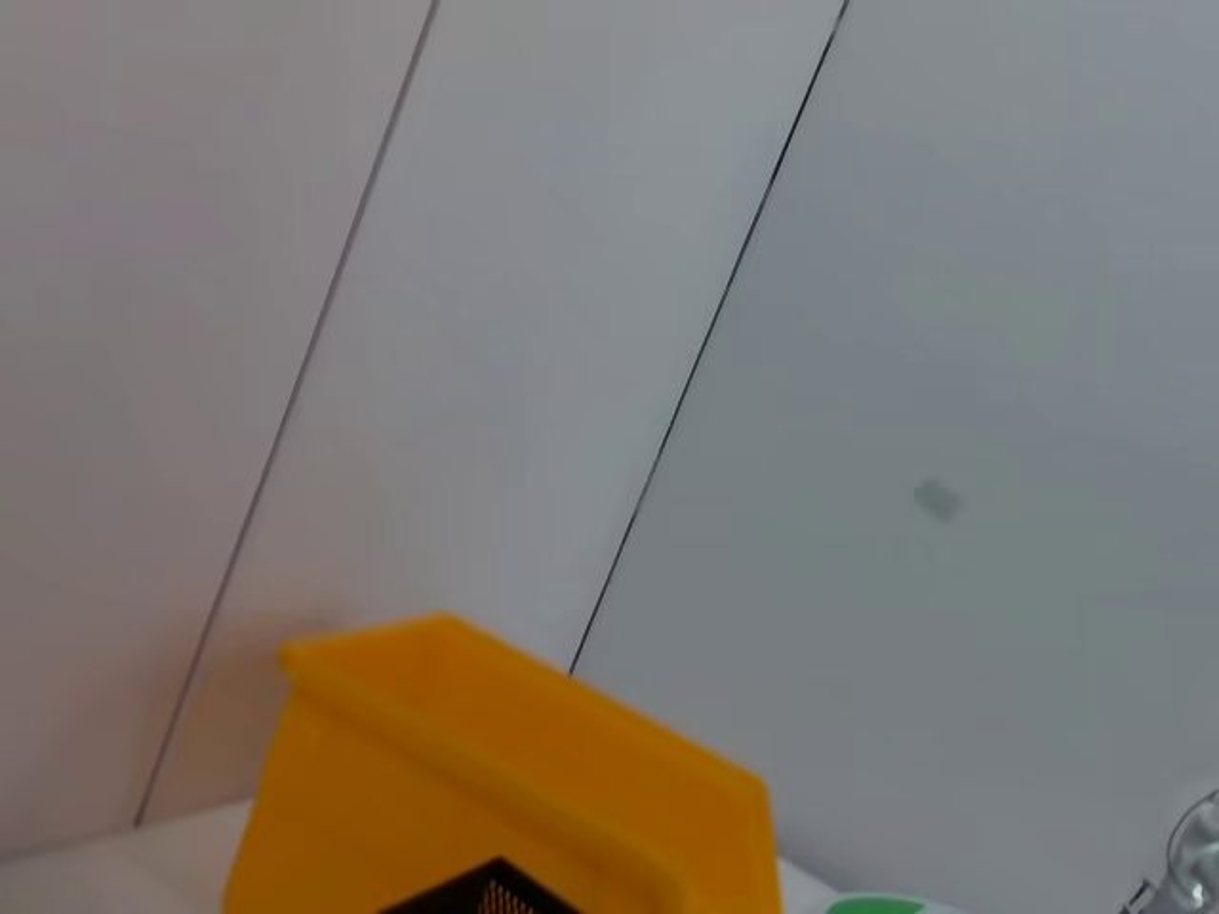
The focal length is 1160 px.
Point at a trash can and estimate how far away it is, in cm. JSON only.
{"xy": [498, 781], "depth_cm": 44.2}
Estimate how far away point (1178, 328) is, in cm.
72.4
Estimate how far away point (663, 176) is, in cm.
68.0
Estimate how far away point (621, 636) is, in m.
0.872
